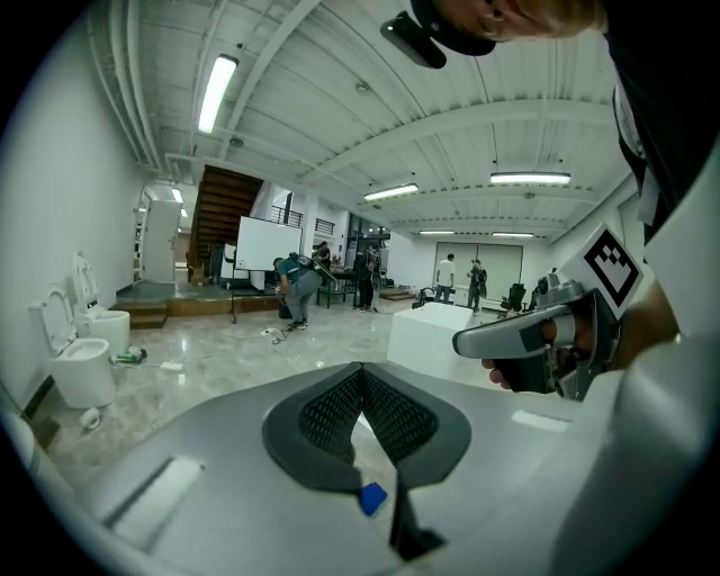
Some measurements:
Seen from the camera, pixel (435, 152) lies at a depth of 1.99 metres.
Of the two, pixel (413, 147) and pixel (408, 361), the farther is pixel (413, 147).
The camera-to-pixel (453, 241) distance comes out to 5.53 metres.
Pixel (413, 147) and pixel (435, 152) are 0.34 metres apart.
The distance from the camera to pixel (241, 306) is 2.71 metres.
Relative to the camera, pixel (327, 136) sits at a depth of 1.93 metres.
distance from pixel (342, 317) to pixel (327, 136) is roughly 3.13 metres
